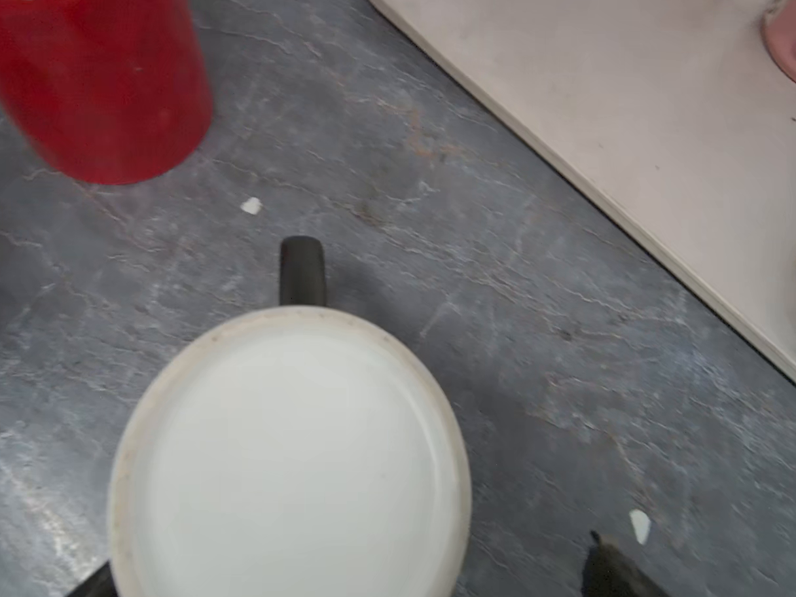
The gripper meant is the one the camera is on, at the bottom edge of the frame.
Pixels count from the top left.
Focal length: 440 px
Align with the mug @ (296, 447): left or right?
left
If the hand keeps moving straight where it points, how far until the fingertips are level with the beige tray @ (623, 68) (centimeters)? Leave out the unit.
24.3
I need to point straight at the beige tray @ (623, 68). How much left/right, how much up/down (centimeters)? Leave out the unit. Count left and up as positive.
-16.1, 9.6
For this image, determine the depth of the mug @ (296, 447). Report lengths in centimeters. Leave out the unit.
8.0
